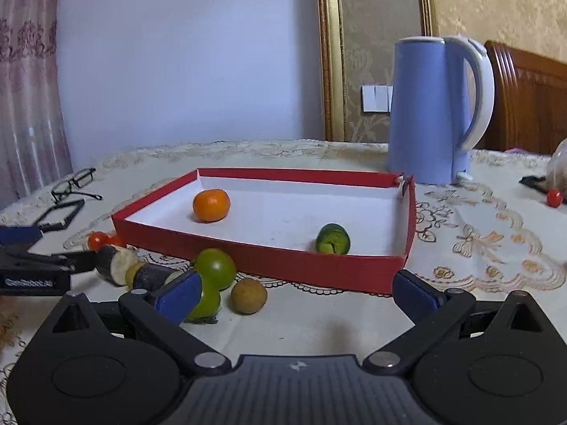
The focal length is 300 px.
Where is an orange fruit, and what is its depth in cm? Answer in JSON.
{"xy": [211, 204], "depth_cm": 33.3}
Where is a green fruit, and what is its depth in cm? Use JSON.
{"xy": [333, 240], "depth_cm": 25.3}
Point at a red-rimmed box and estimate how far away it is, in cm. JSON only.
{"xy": [280, 210], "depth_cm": 36.5}
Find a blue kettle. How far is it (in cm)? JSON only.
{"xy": [434, 131], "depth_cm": 40.3}
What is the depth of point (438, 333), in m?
0.064
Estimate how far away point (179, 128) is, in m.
1.080
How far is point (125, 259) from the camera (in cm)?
23.0
